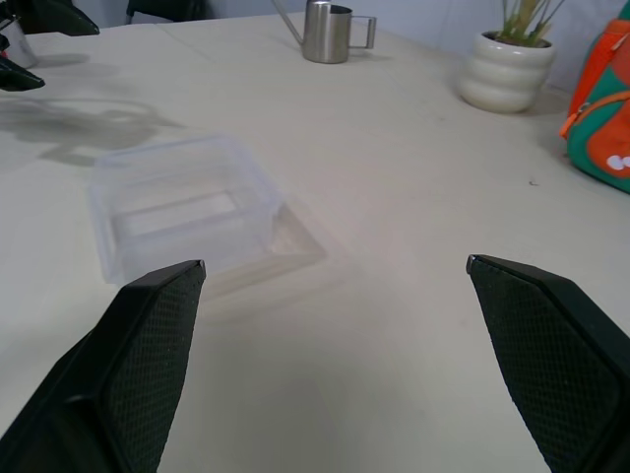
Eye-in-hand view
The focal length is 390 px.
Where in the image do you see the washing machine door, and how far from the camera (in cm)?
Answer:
No washing machine door in view, so I can't say.
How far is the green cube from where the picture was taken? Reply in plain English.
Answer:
I can't find the green cube in this picture.
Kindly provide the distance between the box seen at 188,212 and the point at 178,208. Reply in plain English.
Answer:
About 1.0cm.
